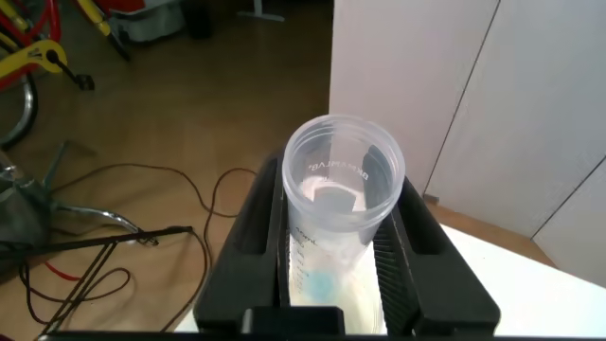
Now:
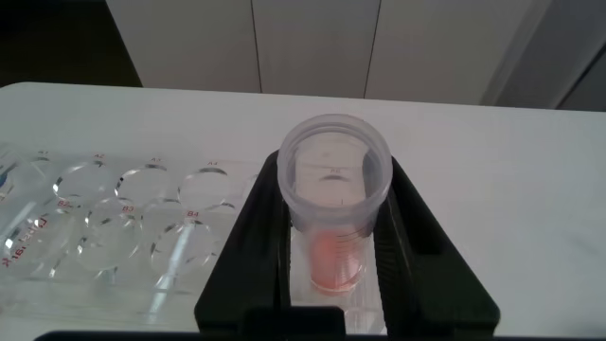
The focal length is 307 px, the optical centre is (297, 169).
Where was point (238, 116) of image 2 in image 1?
out of view
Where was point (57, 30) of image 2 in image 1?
[235, 39]
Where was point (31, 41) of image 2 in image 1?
[215, 45]
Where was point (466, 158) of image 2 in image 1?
out of view
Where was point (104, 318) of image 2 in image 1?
out of view
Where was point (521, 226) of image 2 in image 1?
out of view
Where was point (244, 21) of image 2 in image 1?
[450, 85]
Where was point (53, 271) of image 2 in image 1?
out of view
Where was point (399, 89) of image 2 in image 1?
out of view
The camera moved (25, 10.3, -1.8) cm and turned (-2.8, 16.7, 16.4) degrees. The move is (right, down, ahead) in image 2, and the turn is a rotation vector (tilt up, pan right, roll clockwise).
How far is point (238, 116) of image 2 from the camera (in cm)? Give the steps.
Same point in image 1: out of view, so can't triangulate
Depth by eye ≈ 31.2 cm
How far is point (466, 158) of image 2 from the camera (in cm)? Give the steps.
Same point in image 1: out of view, so can't triangulate
Depth by eye ≈ 26.7 cm
